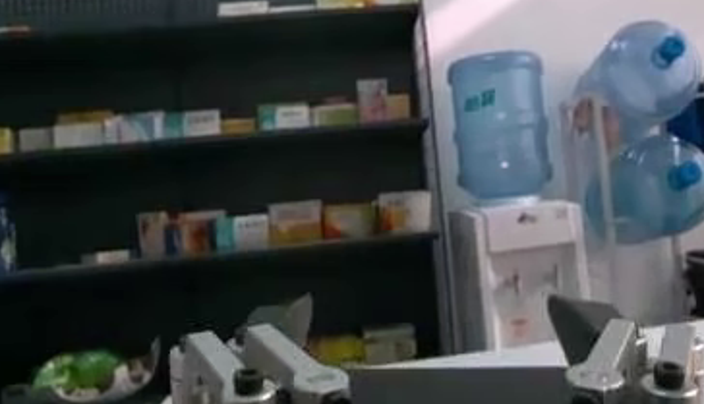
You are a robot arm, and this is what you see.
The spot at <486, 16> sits 1970 millimetres from the camera.
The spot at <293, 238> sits 1853 millimetres from the camera.
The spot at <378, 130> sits 1771 millimetres from the camera.
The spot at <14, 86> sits 1919 millimetres from the camera.
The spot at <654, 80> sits 1590 millimetres from the camera.
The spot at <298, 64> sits 1926 millimetres from the camera.
